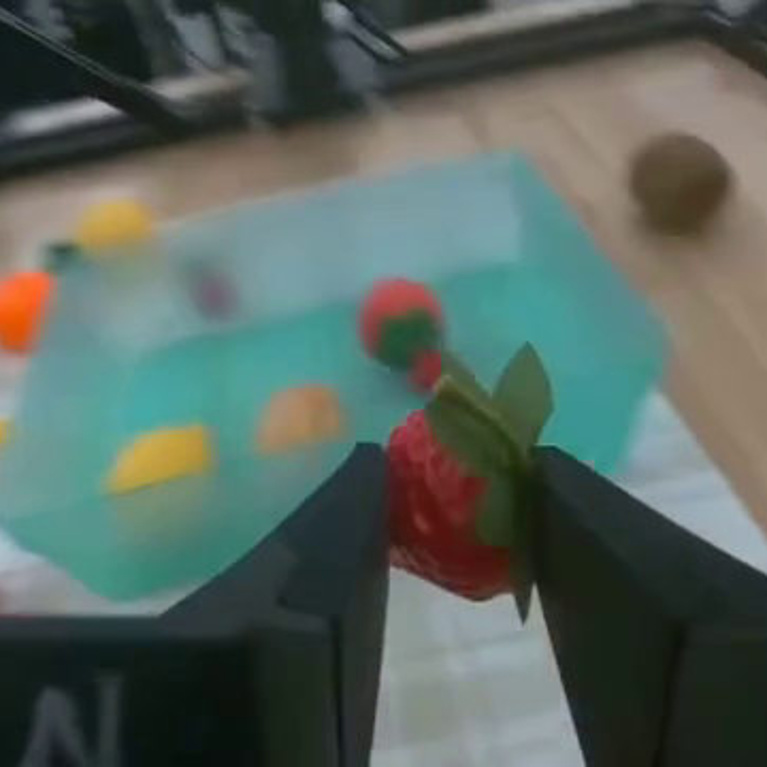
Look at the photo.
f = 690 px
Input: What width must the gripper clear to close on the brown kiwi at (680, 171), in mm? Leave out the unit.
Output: 57
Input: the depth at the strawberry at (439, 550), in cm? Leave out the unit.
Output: 9.8
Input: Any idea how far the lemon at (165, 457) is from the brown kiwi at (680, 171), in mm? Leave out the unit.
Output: 318
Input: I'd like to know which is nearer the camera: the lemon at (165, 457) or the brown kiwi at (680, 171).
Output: lemon
